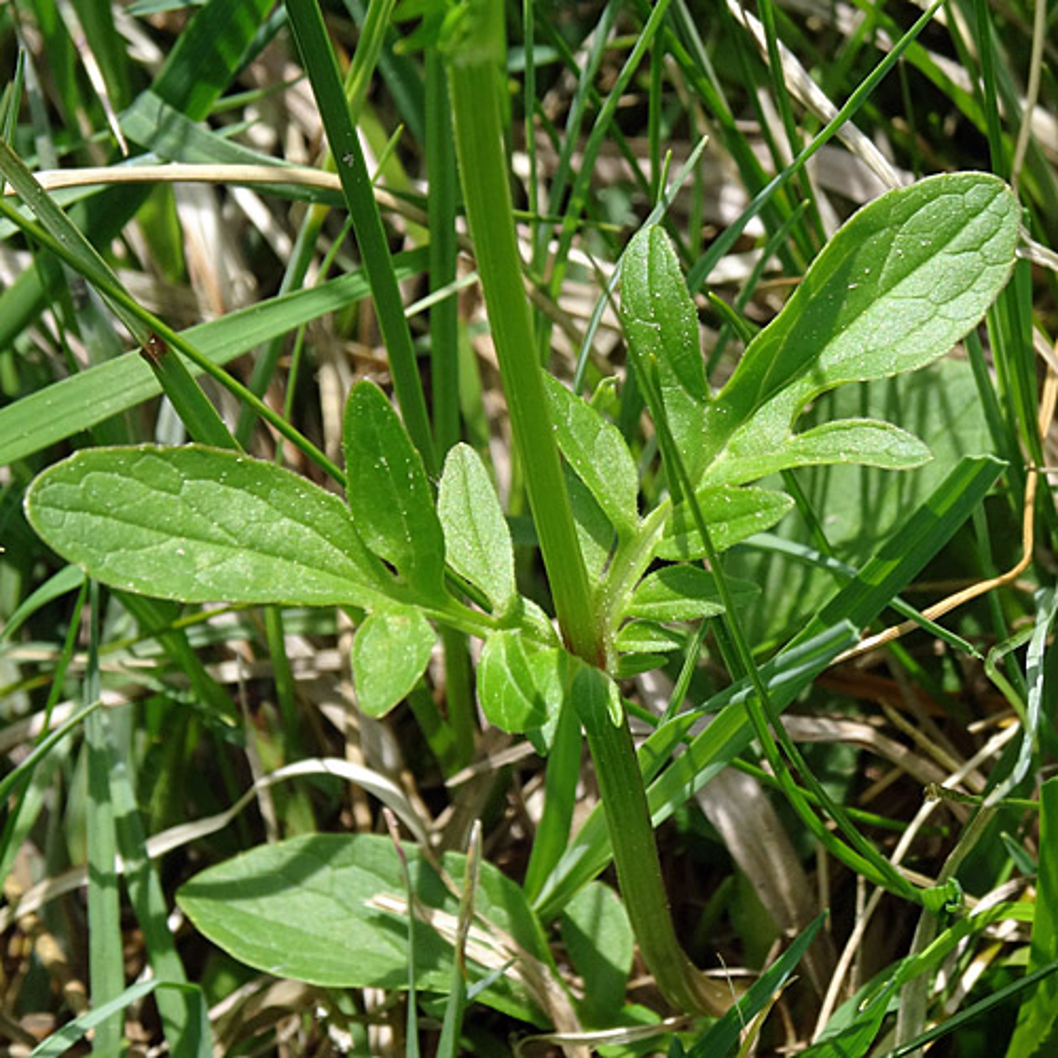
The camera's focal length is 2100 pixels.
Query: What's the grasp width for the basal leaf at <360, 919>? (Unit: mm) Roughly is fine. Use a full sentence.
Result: The width across the basal leaf at <360, 919> works out to 17 mm.
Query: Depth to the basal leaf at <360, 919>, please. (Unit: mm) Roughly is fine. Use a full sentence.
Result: The distance from the camera to the basal leaf at <360, 919> comes out to 235 mm.
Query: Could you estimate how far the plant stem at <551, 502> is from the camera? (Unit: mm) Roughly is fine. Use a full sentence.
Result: From the viewpoint of this photo, the plant stem at <551, 502> is 177 mm away.
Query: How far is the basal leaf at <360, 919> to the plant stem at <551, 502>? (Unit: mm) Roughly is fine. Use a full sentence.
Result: The estimated distance from the plant stem at <551, 502> to the basal leaf at <360, 919> is 78 mm.
